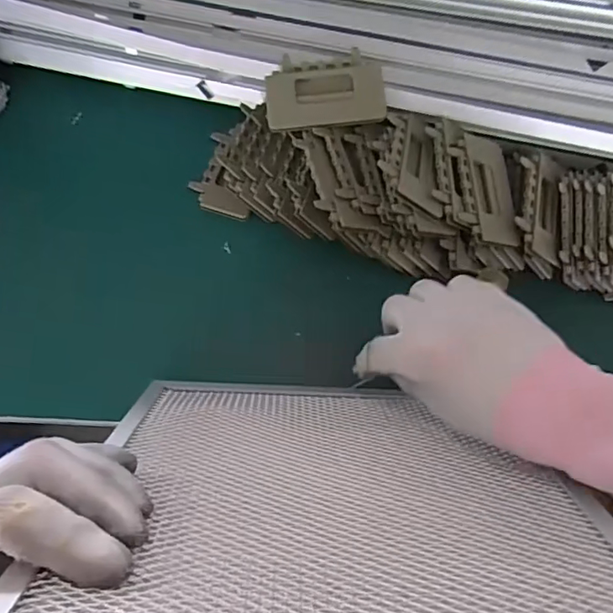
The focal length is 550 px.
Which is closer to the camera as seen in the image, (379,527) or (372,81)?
(379,527)

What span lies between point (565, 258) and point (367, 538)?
0.273m

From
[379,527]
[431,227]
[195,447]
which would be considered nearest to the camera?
[379,527]

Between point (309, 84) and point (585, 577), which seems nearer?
point (585, 577)

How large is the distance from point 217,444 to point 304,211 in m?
0.183

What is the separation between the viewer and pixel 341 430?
1.157 ft

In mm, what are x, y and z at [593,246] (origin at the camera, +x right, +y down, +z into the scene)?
(212, -44, 406)

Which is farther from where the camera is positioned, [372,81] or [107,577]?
[372,81]

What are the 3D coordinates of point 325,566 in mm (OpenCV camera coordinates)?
(8, 107, 224)

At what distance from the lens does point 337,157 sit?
1.316 ft

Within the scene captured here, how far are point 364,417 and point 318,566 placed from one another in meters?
0.150

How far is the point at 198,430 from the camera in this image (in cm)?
33.7

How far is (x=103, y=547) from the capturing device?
0.200 meters

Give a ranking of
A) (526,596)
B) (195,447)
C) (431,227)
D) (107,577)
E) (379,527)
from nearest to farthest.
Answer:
(107,577), (526,596), (379,527), (195,447), (431,227)

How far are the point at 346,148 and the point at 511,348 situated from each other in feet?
0.640

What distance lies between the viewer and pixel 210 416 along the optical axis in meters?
0.356

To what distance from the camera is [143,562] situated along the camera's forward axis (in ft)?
0.711

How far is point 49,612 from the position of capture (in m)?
0.185

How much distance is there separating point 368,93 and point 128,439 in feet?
0.951

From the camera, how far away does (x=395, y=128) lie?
406mm

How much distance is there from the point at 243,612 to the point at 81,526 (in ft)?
0.220

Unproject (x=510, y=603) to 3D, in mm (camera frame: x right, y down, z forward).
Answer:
(79, 115, 213)

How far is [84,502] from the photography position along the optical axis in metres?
0.217
